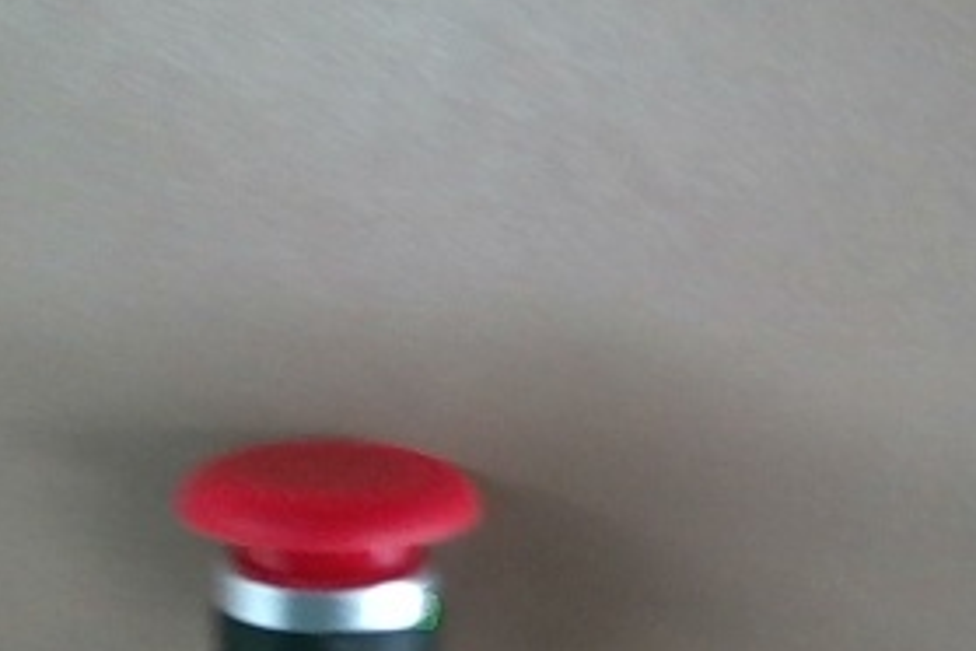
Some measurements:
the red cap near column 323, row 509 end-to-end length (millimeters) = 38
the red cap near column 323, row 509 z-depth (millimeters) = 174
